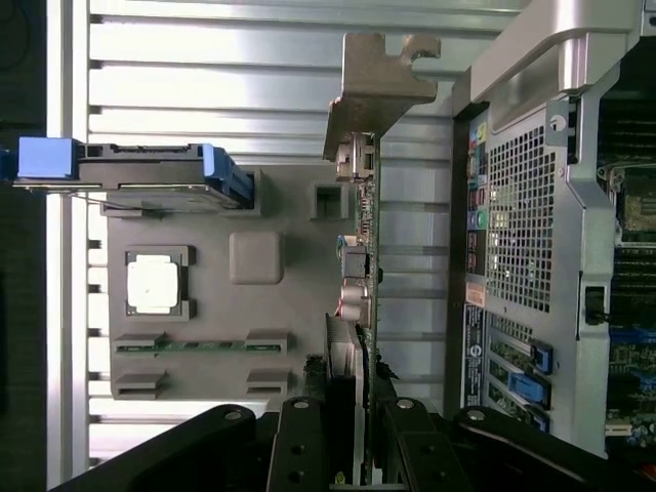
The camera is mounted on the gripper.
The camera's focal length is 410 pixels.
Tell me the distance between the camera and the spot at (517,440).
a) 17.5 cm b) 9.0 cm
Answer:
b) 9.0 cm
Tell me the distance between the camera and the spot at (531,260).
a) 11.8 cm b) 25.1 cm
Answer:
b) 25.1 cm
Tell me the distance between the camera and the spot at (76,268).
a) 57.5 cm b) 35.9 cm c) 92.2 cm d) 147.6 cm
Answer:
b) 35.9 cm
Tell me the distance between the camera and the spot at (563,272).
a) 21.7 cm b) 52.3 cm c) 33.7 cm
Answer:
a) 21.7 cm
